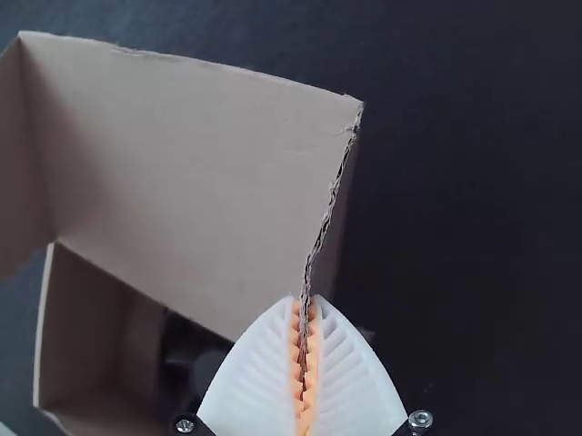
**How far away does the spot at (453, 185) sit from the point where this was shot in cm? Answer in JSON.**
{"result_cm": 27.1}

**How far away does the spot at (381, 113) sit from the point where this was shot in cm? Answer in JSON.**
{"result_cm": 28.4}

**How far away does the spot at (137, 361) sit from the point where this was shot in cm? Answer in JSON.**
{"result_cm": 34.3}

**How far away does the spot at (501, 232) sit from the point where this was shot in cm? Answer in JSON.**
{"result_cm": 26.1}

**How far away does the spot at (554, 254) sit from the point where this was shot in cm? Answer in JSON.**
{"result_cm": 25.0}

